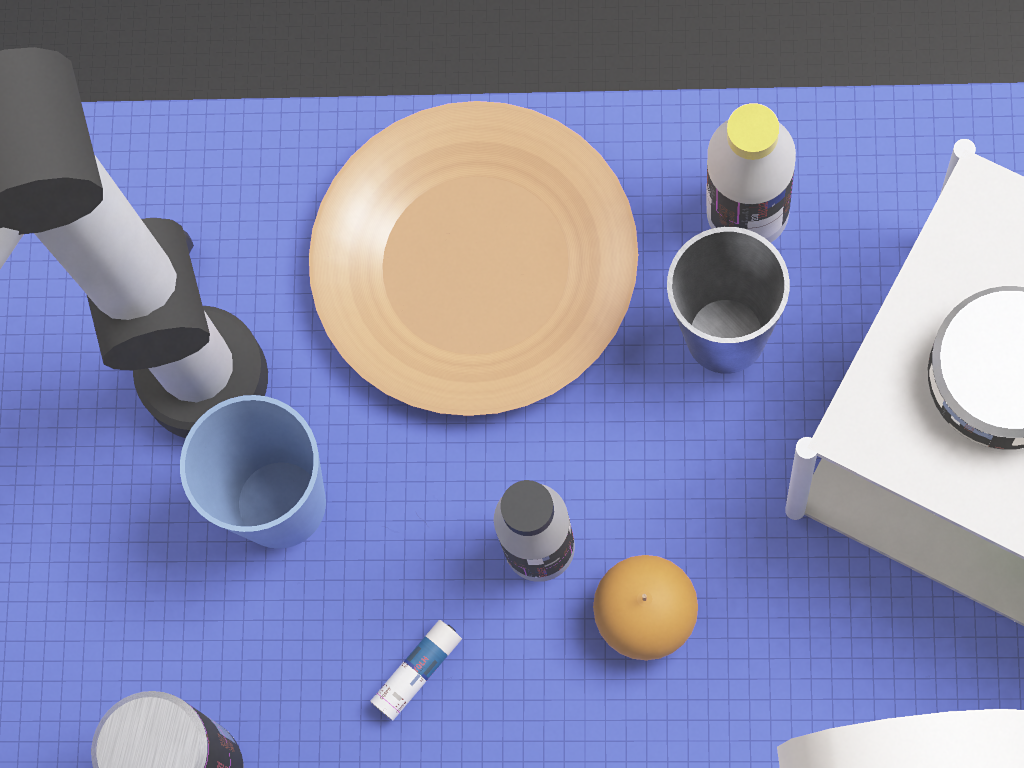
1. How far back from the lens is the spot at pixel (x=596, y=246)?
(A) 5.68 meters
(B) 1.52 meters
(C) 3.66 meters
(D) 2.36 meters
B
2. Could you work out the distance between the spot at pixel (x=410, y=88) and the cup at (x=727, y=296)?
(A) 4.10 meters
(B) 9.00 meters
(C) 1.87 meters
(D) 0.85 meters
D
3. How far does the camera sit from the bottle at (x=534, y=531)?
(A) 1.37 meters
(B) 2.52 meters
A
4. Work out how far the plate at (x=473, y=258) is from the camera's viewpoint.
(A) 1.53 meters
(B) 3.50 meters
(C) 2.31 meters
A
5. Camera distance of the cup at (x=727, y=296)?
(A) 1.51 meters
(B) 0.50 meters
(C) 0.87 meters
A
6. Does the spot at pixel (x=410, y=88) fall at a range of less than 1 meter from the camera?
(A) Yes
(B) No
B
